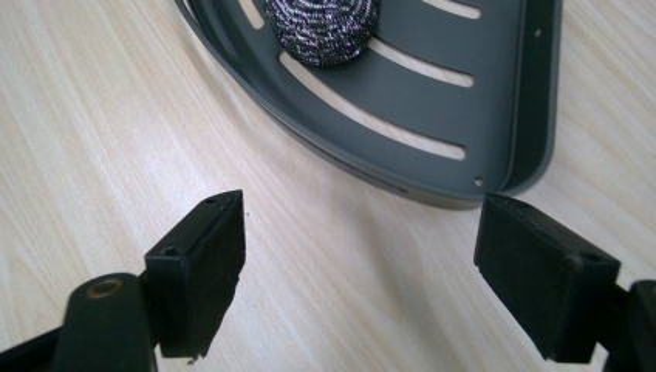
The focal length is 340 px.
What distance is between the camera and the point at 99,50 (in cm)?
20.9

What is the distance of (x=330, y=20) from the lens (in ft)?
0.51

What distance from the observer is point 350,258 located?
0.17 metres

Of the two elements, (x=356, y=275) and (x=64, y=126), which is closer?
(x=356, y=275)

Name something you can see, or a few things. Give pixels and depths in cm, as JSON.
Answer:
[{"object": "steel wool", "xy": [322, 28], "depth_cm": 15.6}, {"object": "tray", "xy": [432, 99], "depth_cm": 18.2}]

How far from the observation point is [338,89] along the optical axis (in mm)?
188

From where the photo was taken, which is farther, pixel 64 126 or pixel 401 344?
pixel 64 126

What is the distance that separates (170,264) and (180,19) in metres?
0.20

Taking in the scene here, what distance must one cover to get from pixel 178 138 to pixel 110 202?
0.05 metres

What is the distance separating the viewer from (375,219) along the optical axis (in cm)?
17.7

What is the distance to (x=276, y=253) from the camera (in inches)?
7.06

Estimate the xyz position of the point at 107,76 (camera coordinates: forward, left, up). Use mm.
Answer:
(206, 136, 67)

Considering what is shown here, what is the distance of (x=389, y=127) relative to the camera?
0.18 m

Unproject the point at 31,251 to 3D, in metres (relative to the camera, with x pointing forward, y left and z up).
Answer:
(0.194, 0.172, -0.038)

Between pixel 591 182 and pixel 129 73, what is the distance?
267 mm

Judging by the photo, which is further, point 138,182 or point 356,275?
point 138,182

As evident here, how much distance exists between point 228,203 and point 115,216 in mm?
155

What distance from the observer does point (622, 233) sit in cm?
16.6
